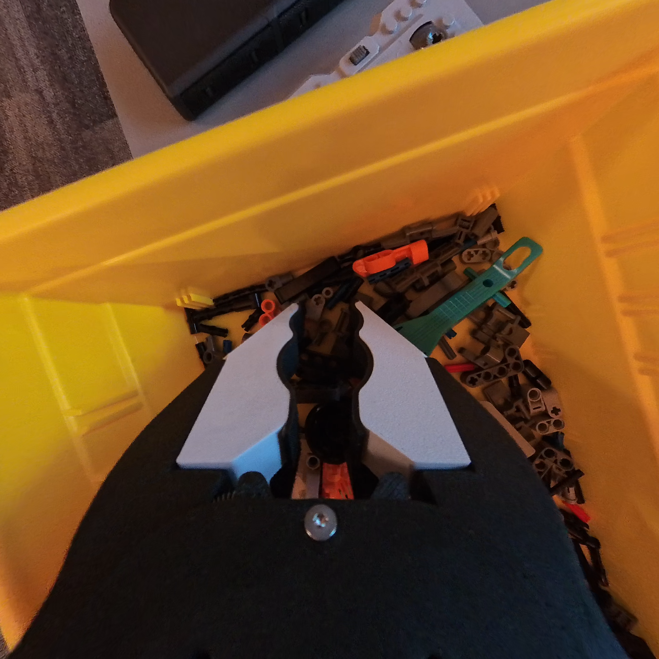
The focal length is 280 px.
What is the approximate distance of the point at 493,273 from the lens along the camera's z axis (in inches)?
5.57

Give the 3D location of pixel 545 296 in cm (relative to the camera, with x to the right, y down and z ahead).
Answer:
(10.8, -1.6, 13.8)

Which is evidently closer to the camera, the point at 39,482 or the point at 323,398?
the point at 39,482

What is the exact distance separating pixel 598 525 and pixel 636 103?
0.20 metres

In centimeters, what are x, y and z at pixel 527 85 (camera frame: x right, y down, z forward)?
(4.9, -6.1, 6.8)

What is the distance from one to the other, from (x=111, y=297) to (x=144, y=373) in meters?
0.03

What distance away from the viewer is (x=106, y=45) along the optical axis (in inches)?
6.18

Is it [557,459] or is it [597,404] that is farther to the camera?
[557,459]

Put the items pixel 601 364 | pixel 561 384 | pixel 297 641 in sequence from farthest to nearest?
pixel 561 384, pixel 601 364, pixel 297 641

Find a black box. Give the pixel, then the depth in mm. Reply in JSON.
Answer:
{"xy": [214, 46], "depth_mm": 135}

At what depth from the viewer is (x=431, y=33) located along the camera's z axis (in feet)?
0.37

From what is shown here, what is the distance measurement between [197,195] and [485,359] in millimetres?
148

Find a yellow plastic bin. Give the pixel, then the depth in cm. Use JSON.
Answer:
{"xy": [321, 160], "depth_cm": 7.3}

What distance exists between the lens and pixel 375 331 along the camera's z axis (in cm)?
10.9

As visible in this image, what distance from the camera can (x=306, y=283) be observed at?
0.15m

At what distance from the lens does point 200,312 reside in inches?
6.23

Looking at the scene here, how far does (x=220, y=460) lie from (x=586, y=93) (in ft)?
0.46

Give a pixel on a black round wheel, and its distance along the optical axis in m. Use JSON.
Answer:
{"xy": [326, 426], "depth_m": 0.146}

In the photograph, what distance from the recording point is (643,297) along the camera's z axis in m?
0.10

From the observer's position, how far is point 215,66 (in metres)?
0.14
